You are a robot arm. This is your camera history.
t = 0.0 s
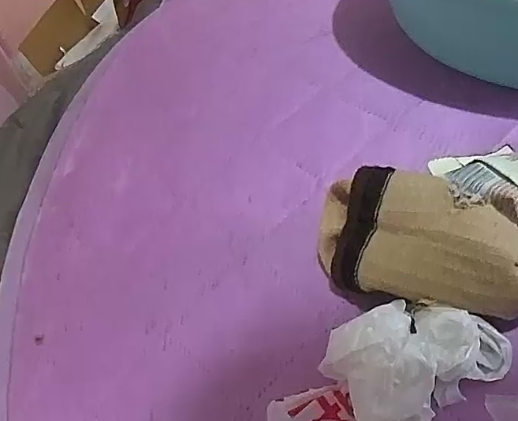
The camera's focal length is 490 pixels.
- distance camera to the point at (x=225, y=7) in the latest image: 44.8 centimeters
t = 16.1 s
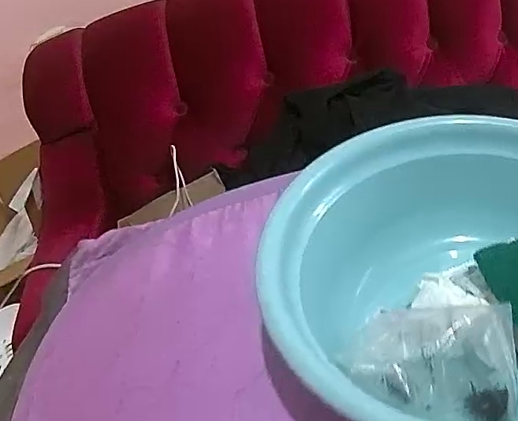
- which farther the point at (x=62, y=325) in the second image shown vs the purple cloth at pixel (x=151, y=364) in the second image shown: the point at (x=62, y=325) in the second image shown
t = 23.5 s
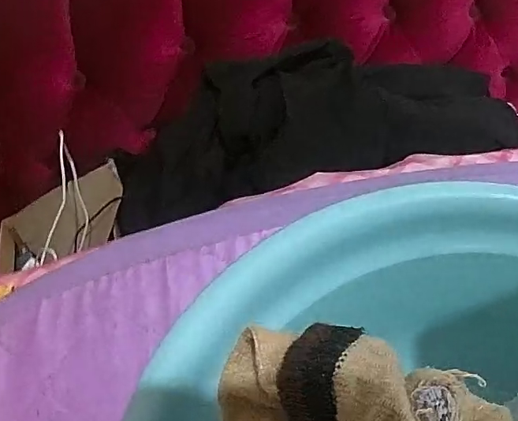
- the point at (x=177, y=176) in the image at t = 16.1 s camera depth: 99.8 centimeters
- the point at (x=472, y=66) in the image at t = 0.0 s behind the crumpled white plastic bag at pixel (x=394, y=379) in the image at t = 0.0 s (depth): 12.4 centimeters
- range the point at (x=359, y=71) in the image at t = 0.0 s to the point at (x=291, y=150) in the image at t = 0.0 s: 8.8 centimeters
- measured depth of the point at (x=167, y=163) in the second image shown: 102.1 centimeters
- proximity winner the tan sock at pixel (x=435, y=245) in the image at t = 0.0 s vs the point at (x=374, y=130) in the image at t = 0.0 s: the tan sock at pixel (x=435, y=245) in the image at t = 0.0 s
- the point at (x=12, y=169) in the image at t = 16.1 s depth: 121.1 centimeters
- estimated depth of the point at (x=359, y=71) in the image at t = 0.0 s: 33.2 centimeters
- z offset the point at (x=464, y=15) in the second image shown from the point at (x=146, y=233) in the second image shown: 47.9 centimeters
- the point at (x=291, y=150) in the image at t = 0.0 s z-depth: 29.4 centimeters
